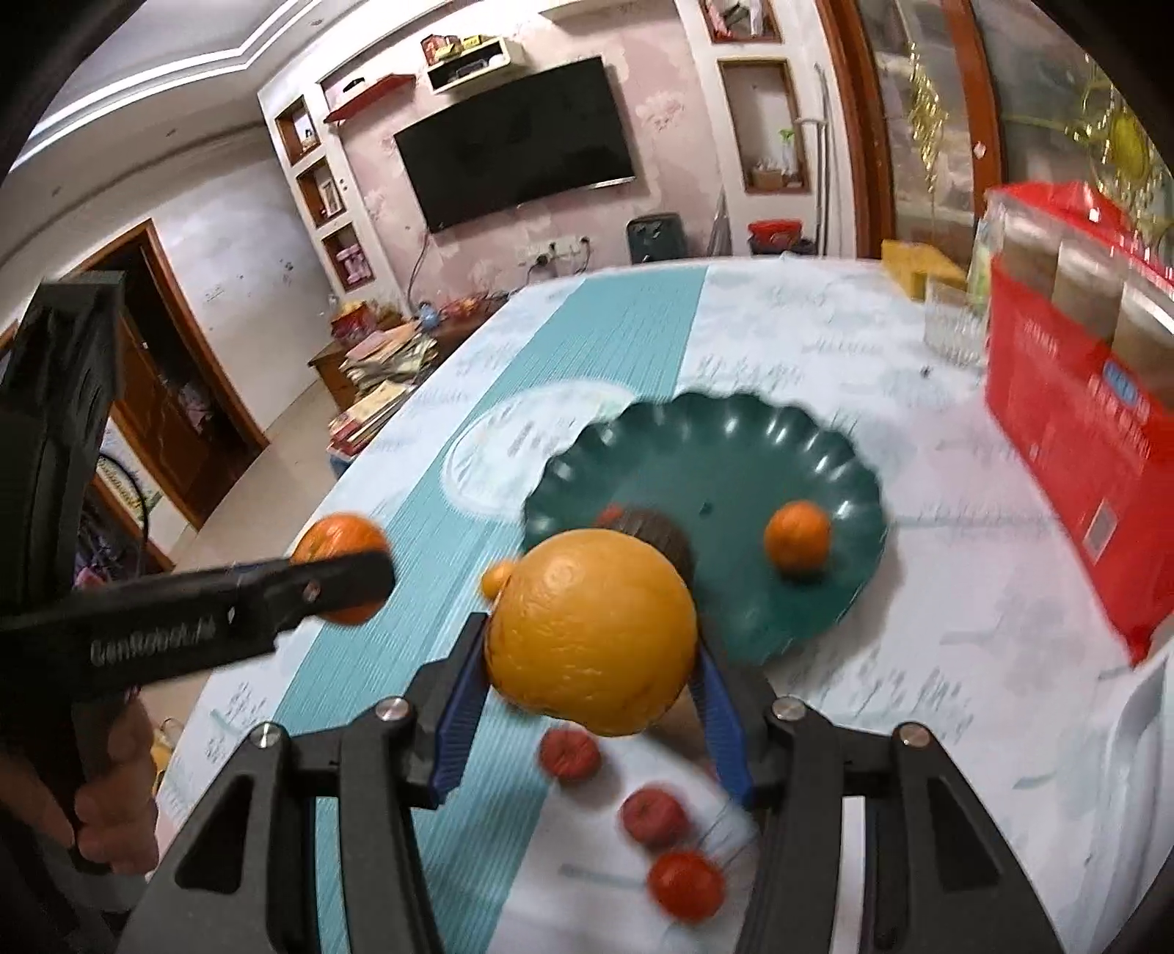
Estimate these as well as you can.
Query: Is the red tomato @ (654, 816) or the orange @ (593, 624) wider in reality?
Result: orange
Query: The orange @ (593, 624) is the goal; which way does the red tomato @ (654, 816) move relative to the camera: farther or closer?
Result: closer
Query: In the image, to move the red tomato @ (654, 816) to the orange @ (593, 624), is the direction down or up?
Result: up
